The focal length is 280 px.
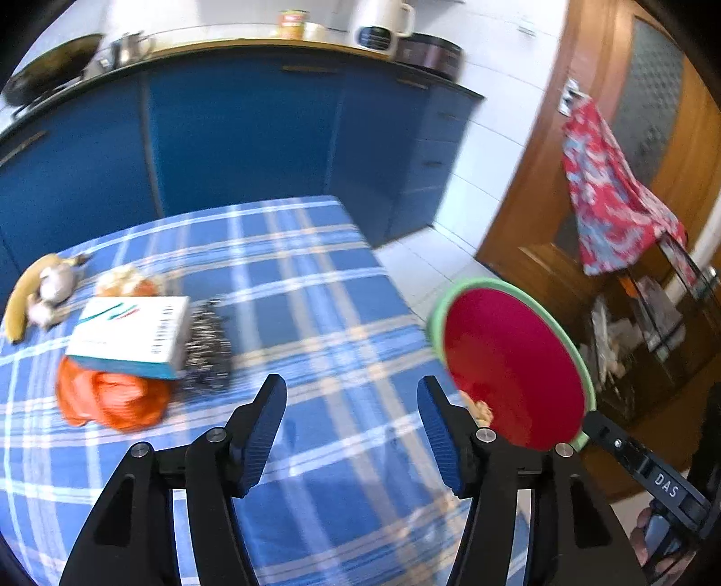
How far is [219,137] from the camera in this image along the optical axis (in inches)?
17.84

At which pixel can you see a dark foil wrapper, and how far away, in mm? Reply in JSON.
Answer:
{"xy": [207, 347], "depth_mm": 159}

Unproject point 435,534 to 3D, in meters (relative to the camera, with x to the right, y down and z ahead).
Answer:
(0.054, 0.149, 0.132)

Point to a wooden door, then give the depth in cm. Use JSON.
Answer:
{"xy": [541, 189], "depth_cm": 89.4}

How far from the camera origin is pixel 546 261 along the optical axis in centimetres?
102.6

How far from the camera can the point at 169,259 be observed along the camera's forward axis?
25.2 cm

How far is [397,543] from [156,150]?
659 mm

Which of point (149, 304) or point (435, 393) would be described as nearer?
point (435, 393)

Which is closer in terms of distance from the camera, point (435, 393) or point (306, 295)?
point (435, 393)

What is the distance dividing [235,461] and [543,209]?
129.2 cm

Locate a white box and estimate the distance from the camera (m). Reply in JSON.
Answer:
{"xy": [131, 336], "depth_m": 0.126}

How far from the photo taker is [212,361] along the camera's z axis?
0.158 m

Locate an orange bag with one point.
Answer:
(113, 401)

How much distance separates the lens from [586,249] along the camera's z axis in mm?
678

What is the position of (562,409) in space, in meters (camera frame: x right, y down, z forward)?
(0.285, 0.140, 0.283)

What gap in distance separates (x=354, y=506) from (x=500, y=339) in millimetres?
342

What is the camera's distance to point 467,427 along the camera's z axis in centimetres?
8.1

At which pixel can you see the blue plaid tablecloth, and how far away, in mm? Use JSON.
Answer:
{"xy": [316, 316], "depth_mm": 237}

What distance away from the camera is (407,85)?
2.143 feet

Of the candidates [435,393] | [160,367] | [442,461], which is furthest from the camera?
[160,367]

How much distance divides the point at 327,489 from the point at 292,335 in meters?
0.122

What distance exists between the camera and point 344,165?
0.754 metres
